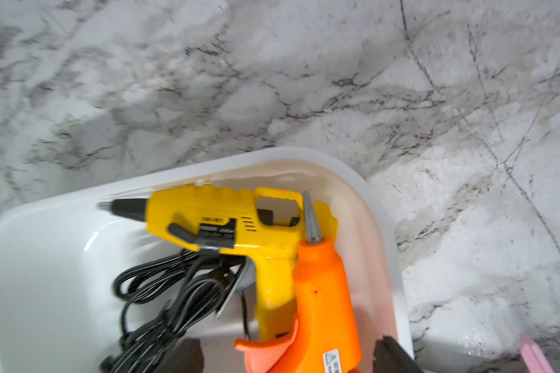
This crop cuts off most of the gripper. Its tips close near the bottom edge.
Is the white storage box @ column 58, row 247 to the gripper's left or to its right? Left
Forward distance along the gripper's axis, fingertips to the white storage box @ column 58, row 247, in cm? 10 cm
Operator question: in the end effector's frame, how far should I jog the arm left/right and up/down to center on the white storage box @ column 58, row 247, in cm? Left 18 cm / down 3 cm
